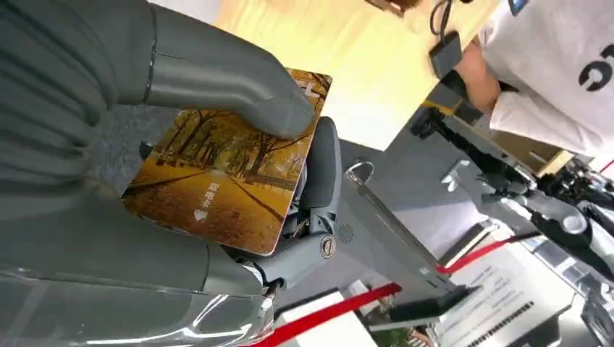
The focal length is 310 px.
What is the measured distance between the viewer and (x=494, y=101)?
884 mm

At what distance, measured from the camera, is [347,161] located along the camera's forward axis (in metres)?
2.198

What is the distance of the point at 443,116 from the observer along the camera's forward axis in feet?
7.581

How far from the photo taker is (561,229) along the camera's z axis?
1.552 m

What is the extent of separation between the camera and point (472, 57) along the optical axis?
0.784 metres
